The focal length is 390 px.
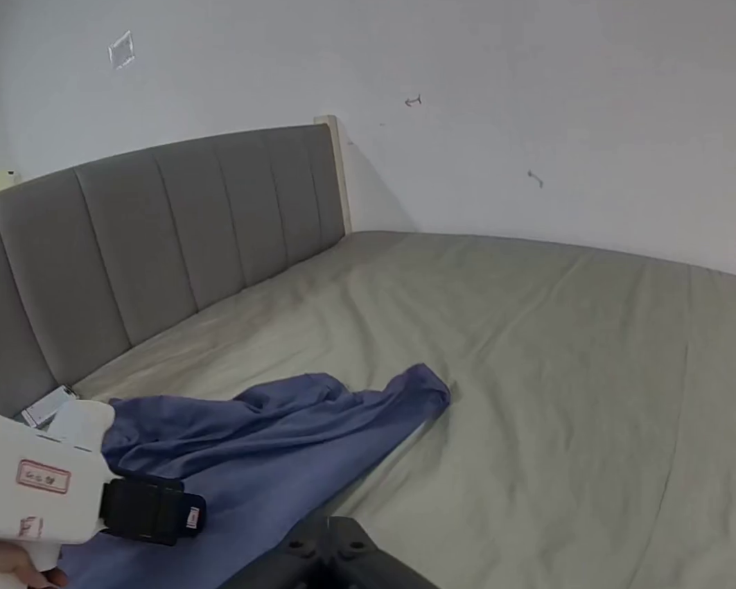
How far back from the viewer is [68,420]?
0.741 feet

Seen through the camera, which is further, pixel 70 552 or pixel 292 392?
pixel 292 392

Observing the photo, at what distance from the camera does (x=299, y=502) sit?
0.294m

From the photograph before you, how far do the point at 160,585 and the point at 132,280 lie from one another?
0.549m

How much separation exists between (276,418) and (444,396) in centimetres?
18.2

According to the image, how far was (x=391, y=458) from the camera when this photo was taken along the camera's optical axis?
1.146 ft

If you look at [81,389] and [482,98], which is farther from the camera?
[482,98]

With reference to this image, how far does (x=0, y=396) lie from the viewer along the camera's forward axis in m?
0.410

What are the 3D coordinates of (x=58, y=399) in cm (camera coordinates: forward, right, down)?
(47.5, -48.5, 14.9)

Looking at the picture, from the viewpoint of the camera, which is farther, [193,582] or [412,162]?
[412,162]

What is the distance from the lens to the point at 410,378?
417 millimetres

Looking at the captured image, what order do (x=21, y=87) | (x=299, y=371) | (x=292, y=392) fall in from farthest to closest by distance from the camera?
(x=21, y=87) → (x=299, y=371) → (x=292, y=392)

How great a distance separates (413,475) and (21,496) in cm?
30.4

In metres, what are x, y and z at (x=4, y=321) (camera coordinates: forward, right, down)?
(0.420, -0.539, 0.016)

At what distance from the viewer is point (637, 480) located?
28.2 centimetres

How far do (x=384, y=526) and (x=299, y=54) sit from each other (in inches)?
52.06

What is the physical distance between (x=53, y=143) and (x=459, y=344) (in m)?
2.978

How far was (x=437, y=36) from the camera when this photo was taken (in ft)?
3.115

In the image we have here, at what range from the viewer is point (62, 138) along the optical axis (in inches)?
77.68

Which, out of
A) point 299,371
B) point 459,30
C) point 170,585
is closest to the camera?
point 170,585

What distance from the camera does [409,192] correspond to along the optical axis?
1174mm

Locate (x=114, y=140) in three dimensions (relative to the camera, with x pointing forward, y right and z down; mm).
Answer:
(1719, -1294, -873)

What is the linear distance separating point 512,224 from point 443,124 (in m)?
0.334
